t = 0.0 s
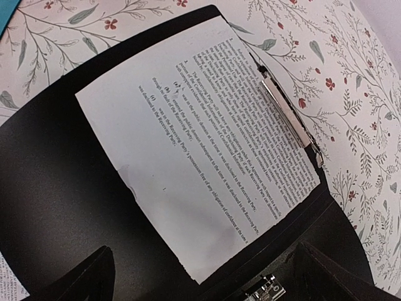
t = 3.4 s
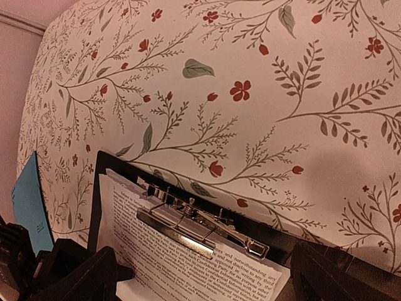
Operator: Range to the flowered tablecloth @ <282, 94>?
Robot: 136 mm.
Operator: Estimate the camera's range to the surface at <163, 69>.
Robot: 189 mm.
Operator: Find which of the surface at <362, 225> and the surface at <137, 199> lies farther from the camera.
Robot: The surface at <137, 199>.
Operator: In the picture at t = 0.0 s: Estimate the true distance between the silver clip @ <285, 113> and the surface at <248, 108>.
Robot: 32 mm.
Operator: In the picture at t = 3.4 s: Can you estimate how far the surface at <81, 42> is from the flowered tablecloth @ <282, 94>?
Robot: 333 mm.
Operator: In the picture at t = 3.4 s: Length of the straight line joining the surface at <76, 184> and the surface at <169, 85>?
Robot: 190 mm.
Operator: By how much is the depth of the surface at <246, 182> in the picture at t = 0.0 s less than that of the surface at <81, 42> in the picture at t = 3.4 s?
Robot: 114 mm.
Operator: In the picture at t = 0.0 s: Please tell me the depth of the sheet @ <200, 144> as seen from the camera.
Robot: 171 mm.
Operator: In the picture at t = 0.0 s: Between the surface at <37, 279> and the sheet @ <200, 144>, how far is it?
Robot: 204 mm.
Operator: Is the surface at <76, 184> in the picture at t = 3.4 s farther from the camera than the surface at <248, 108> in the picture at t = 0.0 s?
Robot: Yep.
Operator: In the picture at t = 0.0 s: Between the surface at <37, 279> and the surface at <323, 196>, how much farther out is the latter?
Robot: 69 mm.
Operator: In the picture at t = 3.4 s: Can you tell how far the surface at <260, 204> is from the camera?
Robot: 139 mm.
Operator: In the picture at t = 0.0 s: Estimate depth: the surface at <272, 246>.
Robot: 182 mm.
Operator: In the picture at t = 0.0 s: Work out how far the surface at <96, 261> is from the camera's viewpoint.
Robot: 76 mm.
